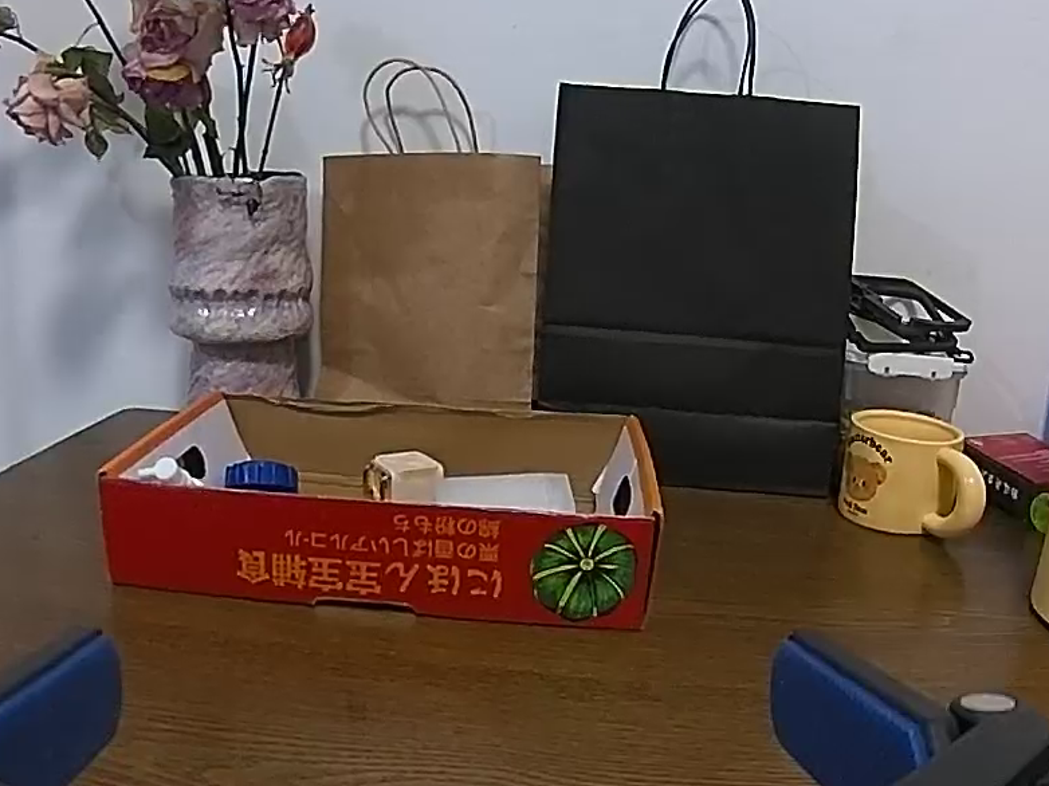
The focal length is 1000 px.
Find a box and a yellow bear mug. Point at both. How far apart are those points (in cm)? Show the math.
Box: at (315, 545), depth ~ 55.6 cm
Yellow bear mug: at (912, 478), depth ~ 69.7 cm
Difference in the image plane ~ 42.6 cm
Depth difference = 69.7 - 55.6 = 14.1 cm
Straight-line distance = sqrt(difference in the image plane**2 + depth difference**2) = sqrt(42.6**2 + 14.1**2) = 44.9 cm
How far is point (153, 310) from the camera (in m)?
1.003
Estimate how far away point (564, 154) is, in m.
0.789
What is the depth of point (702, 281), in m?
0.783
